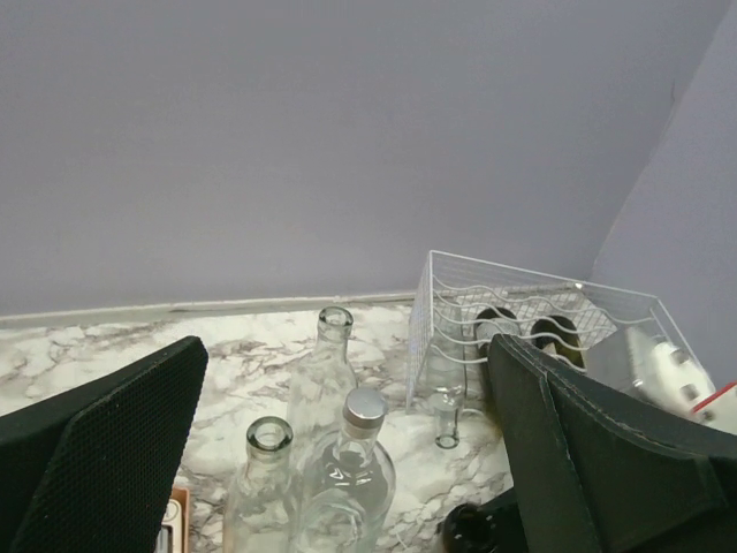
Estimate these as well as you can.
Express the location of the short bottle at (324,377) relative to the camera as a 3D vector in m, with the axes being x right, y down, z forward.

(-0.041, 0.084, 0.445)

